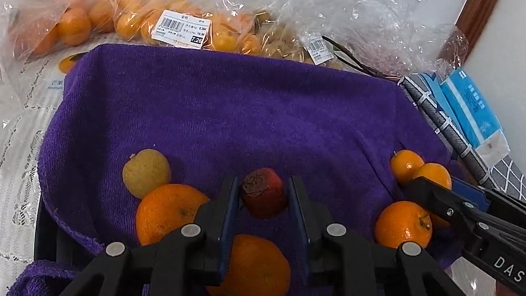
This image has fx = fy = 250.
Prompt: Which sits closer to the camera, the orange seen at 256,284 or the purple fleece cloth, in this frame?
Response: The nearer one is the orange.

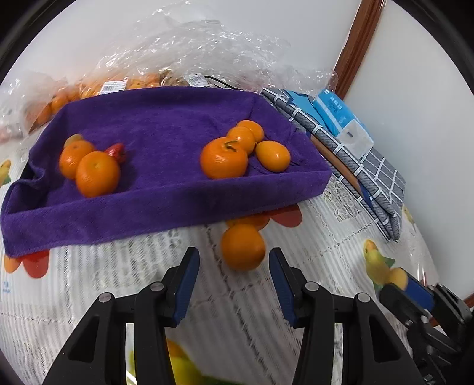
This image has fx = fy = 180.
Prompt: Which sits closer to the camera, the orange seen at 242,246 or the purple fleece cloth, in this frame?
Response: The nearer one is the orange.

